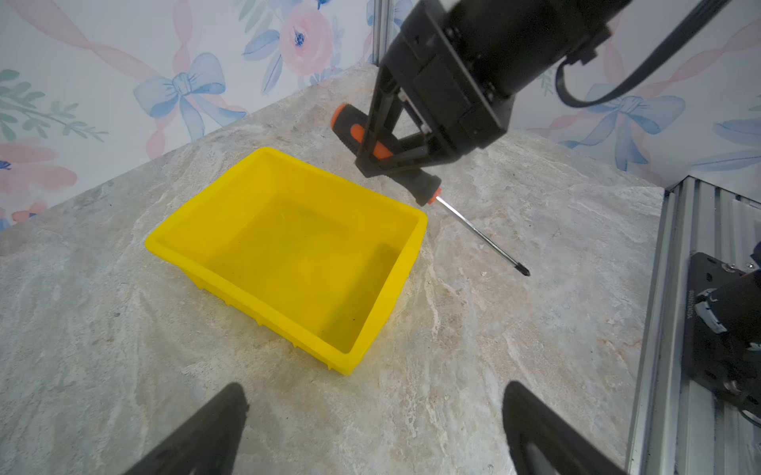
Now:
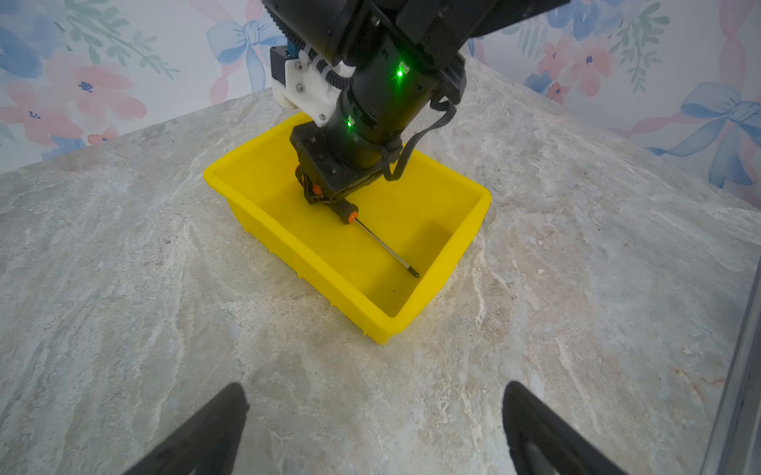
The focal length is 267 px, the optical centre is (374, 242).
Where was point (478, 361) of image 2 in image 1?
[438, 371]
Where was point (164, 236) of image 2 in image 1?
[112, 308]
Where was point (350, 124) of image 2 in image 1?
moved
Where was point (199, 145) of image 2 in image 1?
[141, 205]
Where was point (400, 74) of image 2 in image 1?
moved
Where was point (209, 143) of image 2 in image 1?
[151, 201]
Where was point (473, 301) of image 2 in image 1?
[427, 314]
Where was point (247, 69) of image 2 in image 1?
[183, 119]
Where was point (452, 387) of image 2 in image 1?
[417, 401]
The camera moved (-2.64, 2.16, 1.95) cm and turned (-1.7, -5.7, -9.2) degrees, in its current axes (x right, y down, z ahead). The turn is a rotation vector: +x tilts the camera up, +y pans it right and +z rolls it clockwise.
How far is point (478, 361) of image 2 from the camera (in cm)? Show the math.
Same point in image 1: (438, 371)
Lens distortion: small, but non-square pixels can throw off triangulation
Depth ≈ 25.7 cm
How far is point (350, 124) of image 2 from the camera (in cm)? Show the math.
Same point in image 1: it moved, so can't triangulate
Depth ≈ 21.6 cm
